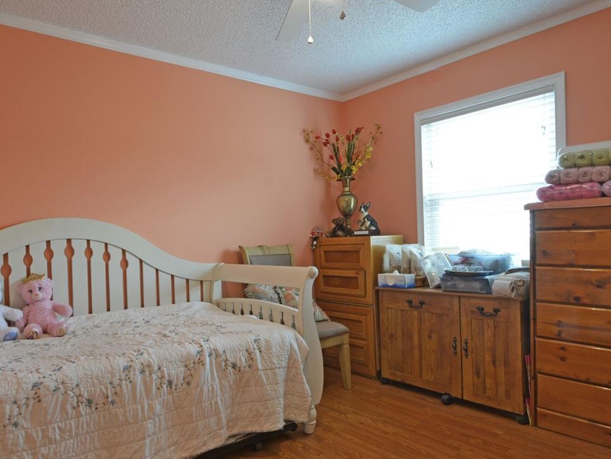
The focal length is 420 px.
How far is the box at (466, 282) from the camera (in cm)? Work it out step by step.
Opposite edges: (440, 281), (491, 285)
True size ≈ 33.9 cm
Size in the image = √((491 − 440)² + (285 − 281)²) = 51 px
Distance = focal length × true size ÷ size in the image = 420 × 33.9 ÷ 51 = 279.2 cm
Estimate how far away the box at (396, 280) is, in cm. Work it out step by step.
Opposite edges: (377, 280), (415, 280)
True size ≈ 28.5 cm
Size in the image = 415 − 377 = 38 px
Distance = focal length × true size ÷ size in the image = 420 × 28.5 ÷ 38 = 315.0 cm
